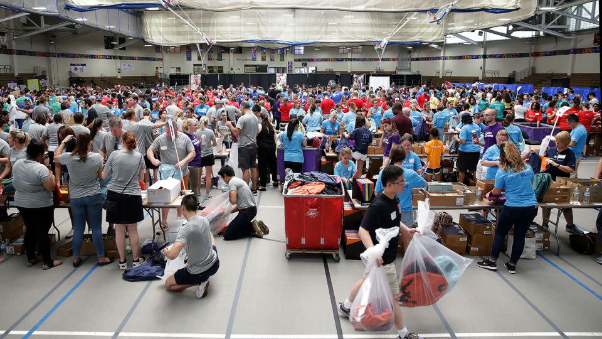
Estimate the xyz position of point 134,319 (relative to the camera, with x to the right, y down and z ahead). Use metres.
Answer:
(-1.63, 1.47, 4.05)

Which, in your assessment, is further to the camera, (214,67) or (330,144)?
(214,67)

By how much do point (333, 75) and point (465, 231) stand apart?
87.8 feet

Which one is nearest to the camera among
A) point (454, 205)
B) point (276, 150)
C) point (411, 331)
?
point (411, 331)

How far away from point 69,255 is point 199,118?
6303mm

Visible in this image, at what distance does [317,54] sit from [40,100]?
3143cm

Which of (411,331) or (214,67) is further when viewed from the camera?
(214,67)

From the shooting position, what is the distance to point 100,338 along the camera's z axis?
3.76 m

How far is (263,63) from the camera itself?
37.8 metres

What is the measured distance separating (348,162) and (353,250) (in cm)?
155

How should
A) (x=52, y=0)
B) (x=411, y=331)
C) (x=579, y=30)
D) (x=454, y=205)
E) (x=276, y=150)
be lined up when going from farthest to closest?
(x=579, y=30) > (x=52, y=0) > (x=276, y=150) > (x=454, y=205) > (x=411, y=331)

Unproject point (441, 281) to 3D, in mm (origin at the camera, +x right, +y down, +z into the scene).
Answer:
(1213, 969, 3580)

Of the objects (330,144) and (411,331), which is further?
(330,144)

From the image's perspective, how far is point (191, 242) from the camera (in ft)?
13.7

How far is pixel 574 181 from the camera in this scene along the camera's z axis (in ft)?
19.1

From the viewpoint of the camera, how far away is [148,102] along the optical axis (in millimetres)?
13000

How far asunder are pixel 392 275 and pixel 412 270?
0.18 meters

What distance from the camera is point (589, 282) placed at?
15.8 ft

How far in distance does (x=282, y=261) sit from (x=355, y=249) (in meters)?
0.96

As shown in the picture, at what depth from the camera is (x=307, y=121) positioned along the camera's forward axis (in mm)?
10180

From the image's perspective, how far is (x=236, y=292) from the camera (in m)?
4.57

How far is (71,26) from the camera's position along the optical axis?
89.4ft

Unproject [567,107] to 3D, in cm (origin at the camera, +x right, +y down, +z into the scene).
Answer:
(754, -176, 1168)
